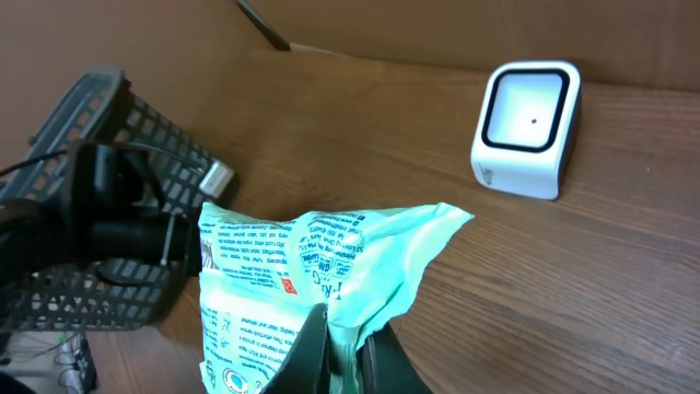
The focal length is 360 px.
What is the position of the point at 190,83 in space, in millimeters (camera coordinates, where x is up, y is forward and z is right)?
(296, 936, -413)

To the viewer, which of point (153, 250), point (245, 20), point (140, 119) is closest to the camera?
point (153, 250)

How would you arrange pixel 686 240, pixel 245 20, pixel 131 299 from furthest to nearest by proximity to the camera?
pixel 245 20 → pixel 131 299 → pixel 686 240

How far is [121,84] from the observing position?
0.51 m

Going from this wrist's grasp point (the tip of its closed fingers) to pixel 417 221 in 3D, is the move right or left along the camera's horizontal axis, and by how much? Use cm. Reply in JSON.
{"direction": "right", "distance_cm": 1.8}

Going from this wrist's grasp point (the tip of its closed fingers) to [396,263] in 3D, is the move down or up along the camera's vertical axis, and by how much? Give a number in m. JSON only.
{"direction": "up", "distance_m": 0.019}

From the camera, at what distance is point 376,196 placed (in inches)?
20.43

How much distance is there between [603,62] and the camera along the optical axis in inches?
15.01

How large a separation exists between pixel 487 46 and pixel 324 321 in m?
0.48

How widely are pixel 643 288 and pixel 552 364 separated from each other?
105 mm

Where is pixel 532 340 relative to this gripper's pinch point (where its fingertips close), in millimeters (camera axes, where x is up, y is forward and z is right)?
(-105, 244, 179)

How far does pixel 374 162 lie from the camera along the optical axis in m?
0.55

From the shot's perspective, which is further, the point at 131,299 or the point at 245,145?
the point at 245,145

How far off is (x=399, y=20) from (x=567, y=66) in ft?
0.86

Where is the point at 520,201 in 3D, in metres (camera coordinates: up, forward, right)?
(-0.007, 0.402, 0.197)

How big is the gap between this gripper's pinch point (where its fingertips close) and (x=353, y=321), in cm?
1.5

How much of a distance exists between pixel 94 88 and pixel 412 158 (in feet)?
1.78

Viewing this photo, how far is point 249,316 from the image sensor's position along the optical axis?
0.11 metres

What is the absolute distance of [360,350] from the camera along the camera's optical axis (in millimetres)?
80

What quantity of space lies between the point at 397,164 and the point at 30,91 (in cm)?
77.8

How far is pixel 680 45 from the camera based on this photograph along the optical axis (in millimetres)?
319

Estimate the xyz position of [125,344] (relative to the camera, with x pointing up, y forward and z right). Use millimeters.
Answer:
(-300, 710, -448)

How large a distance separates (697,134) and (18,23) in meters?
1.06

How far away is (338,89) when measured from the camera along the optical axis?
67.9cm

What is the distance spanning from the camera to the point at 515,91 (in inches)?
14.41

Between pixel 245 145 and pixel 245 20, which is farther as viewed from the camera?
pixel 245 20

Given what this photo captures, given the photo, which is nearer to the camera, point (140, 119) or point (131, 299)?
point (140, 119)
